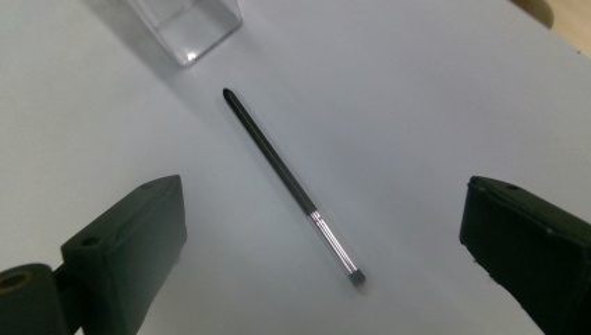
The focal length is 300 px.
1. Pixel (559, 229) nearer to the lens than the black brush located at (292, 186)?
yes
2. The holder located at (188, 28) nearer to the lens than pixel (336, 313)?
no
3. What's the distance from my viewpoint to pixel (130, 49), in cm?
22.1 centimetres
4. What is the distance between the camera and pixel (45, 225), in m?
0.193 metres
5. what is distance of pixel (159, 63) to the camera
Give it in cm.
21.7 centimetres
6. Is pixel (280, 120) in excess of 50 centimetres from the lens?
no
